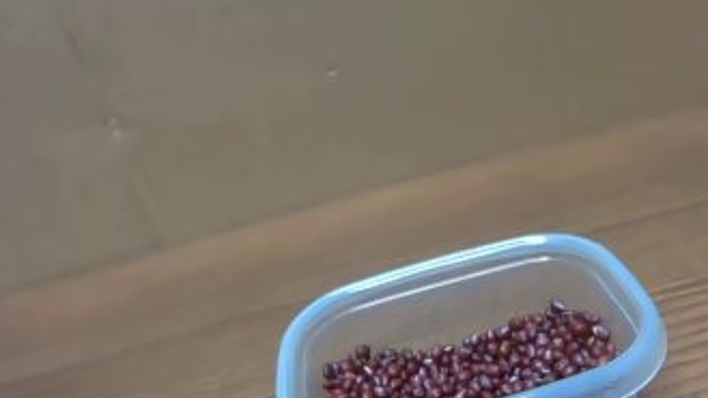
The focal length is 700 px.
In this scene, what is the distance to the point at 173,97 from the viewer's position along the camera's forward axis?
600mm

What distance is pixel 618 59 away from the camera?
602mm

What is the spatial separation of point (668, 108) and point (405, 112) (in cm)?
23.9

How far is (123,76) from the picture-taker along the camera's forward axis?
59.1cm

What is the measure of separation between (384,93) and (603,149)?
0.19 m

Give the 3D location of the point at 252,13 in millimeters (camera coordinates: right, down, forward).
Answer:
(-81, -149, 575)

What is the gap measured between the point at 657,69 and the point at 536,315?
0.36 m

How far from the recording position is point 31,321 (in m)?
0.59

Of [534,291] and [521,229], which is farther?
[521,229]

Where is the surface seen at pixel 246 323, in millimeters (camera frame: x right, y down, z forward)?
(-74, 88, 491)

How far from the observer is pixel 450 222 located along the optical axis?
21.25 inches

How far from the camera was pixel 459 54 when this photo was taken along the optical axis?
595mm

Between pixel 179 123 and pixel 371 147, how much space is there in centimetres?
16.6

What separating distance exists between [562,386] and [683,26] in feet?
1.50

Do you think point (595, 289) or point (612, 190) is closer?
point (595, 289)

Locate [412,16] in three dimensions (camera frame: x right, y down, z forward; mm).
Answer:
(49, -150, 580)

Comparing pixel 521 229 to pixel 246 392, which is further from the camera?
pixel 521 229

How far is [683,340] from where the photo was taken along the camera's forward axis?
0.35 meters

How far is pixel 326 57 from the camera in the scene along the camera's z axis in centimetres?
59.0

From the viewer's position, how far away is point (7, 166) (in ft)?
2.02

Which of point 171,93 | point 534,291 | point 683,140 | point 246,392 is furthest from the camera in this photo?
point 171,93

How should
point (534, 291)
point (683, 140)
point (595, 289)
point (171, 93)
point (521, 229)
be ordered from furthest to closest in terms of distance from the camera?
1. point (171, 93)
2. point (683, 140)
3. point (521, 229)
4. point (534, 291)
5. point (595, 289)

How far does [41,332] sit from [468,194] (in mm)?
362
